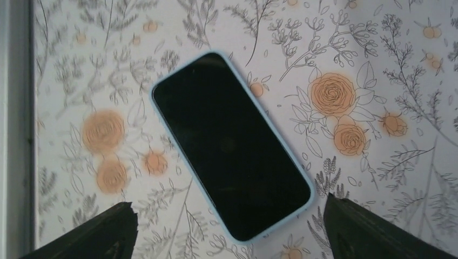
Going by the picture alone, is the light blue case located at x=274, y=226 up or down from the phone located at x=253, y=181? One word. down
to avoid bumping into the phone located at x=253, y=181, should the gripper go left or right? left
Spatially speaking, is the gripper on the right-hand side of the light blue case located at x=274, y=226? no
